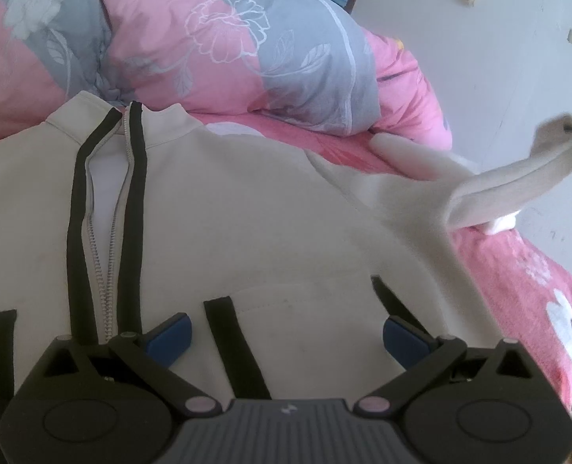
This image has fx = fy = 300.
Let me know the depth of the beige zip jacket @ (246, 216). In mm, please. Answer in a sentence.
The distance between the lens and the beige zip jacket @ (246, 216) is 218 millimeters.
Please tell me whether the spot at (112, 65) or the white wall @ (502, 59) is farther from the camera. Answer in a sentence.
From the camera's viewpoint, the farther of the spot at (112, 65) and the white wall @ (502, 59) is the white wall @ (502, 59).
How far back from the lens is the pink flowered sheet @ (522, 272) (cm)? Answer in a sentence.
The distance from the camera to the pink flowered sheet @ (522, 272) is 32.7 centimeters.
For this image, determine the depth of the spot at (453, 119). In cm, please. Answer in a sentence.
The spot at (453, 119) has a depth from the camera of 121.3 centimeters.
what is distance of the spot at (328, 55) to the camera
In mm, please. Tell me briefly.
The spot at (328, 55) is at a depth of 405 millimeters.
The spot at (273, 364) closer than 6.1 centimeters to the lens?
no
